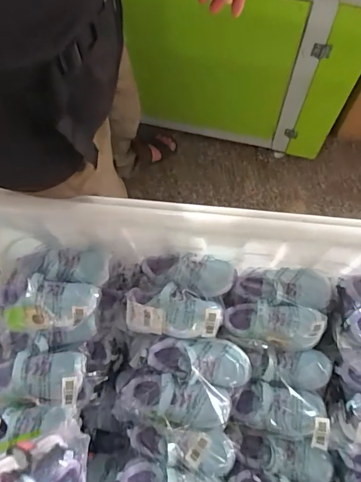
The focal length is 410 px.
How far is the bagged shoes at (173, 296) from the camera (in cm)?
77.5
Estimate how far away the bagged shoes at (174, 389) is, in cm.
75.2
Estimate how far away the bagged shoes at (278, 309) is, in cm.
77.1
